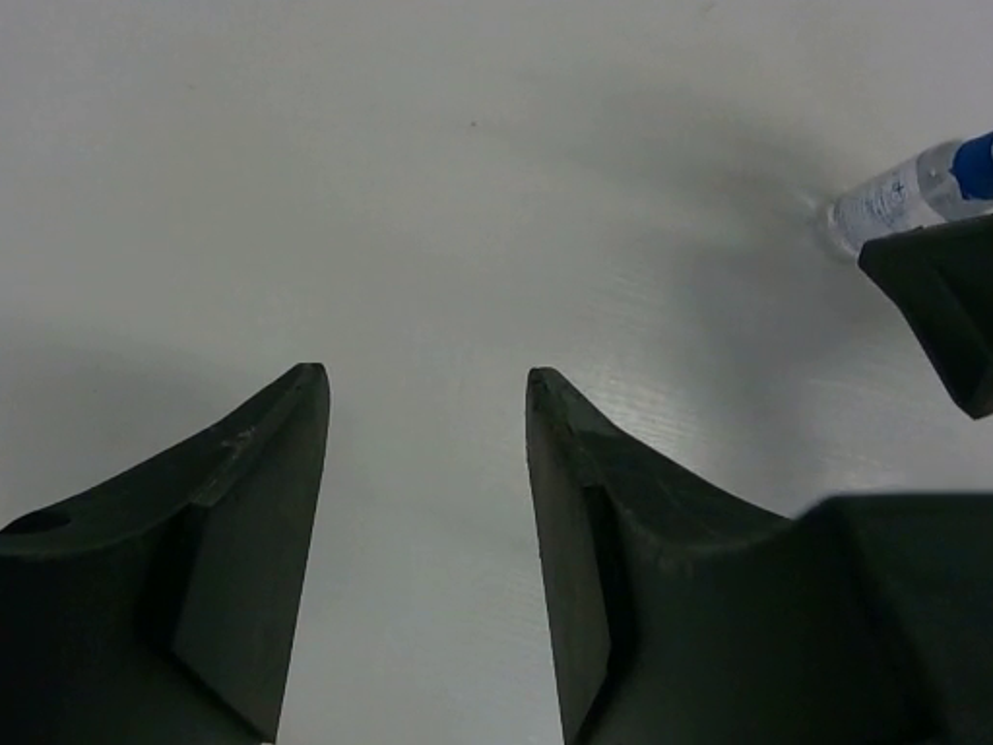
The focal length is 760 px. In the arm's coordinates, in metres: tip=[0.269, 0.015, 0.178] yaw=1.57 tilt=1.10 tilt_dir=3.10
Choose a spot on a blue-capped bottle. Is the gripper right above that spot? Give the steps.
Blue-capped bottle: pixel (959, 179)
Where the gripper would land: (413, 421)
Gap right in the picture ≈ 0.192 m
Gap up in the picture ≈ 0.079 m
Picture right, in the arm's axes = (cos(yaw), sin(yaw)) = (cos(1.57), sin(1.57)) = (0.001, 1.000)
Picture up, in the arm's axes = (-sin(yaw), cos(yaw)) = (-1.000, 0.001)
Move = gap right * picture right + gap up * picture up = 0.192 * (0.001, 1.000) + 0.079 * (-1.000, 0.001) = (-0.079, 0.192) m
Goal = tip + move = (0.269, 0.015) + (-0.079, 0.192) = (0.190, 0.207) m
Length of the move = sqrt((-0.079)^2 + 0.192^2) = 0.208 m
Lined up (within 0.02 m)? 0.208 >= 0.02, so no
